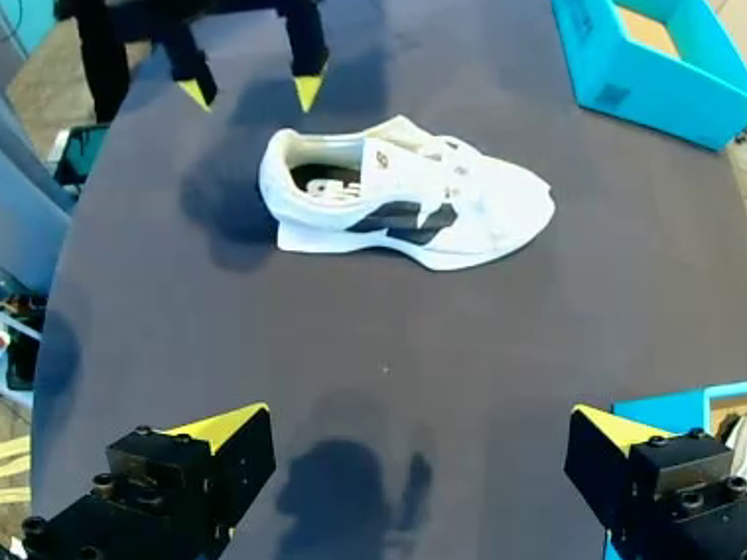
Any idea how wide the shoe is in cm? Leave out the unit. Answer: 12.3
